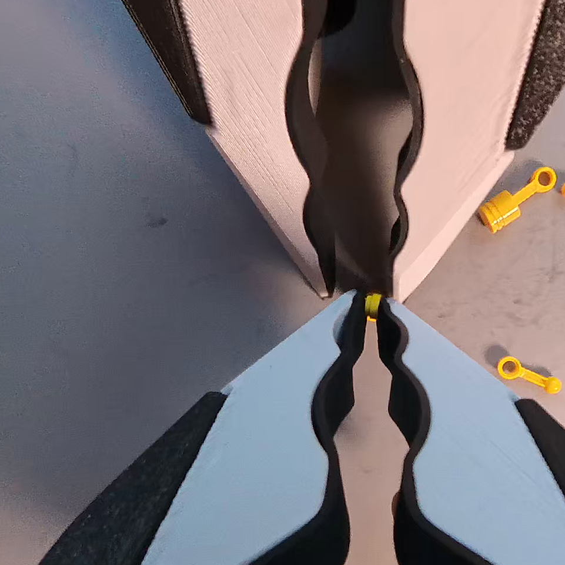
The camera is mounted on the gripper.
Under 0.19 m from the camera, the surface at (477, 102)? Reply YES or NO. YES.
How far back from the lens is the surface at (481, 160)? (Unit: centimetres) Roughly 10.4 cm.
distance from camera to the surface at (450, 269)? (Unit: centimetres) Roughly 15.4 cm.
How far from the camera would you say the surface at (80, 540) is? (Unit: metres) Roughly 0.070 m.
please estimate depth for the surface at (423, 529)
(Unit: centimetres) Roughly 6.2 cm.
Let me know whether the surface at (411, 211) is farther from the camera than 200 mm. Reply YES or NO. NO.
